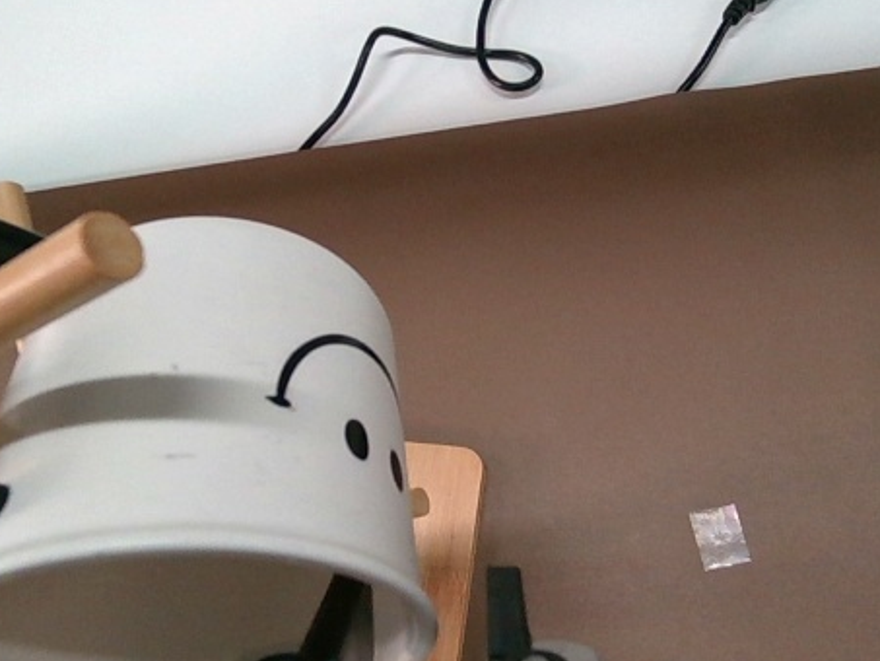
Were the photo reflected across its vertical midline, where would the small white scrap at (715, 527) end up, left or right?
Answer:
left
If a robot correctly reported which side of the small white scrap at (715, 527) the cup at (193, 455) is on, what did it report, right or left?
Answer:
left
